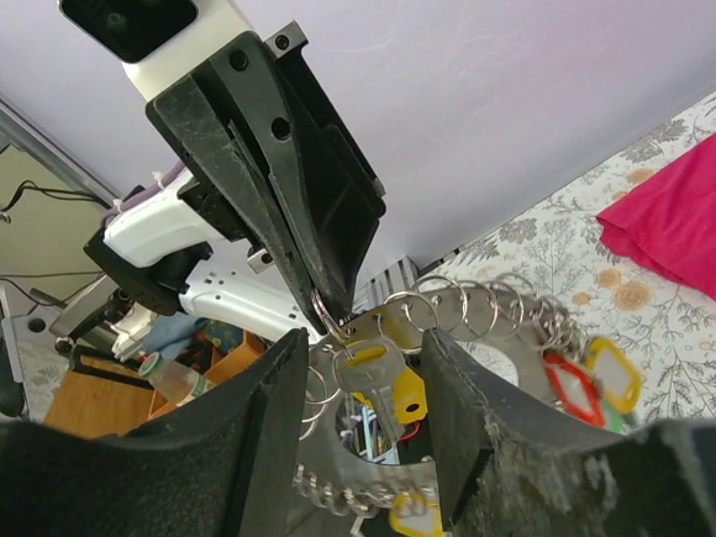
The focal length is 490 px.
Is the surface at (549, 145) farther from the camera than the surface at (120, 325), or is it the other way around? Return JSON.

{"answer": "surface at (120, 325)"}

I'd like the distance from the camera to the surface at (446, 205). Report lengths in cm. Roughly is fine. Return JSON.

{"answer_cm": 81}

Give me the depth of the surface at (133, 11). Report lengths in cm. Roughly is fine. Return JSON.

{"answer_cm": 20}

Tell me if the surface at (669, 366) is beyond 100 centimetres from the camera. Return JSON.

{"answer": false}

Give me the direct distance from the surface at (120, 325) to the surface at (270, 63). Report lengths in cm. Roughly is fine. Return JSON.

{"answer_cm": 137}

From where this photo was taken, how far away is the surface at (270, 63) (cm)? Roughly is fine. Return JSON.

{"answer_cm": 20}

Tell me how far into the scene the surface at (506, 100) sits, measured from the camera. Report lengths in cm. Roughly is fine. Return JSON.

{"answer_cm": 71}

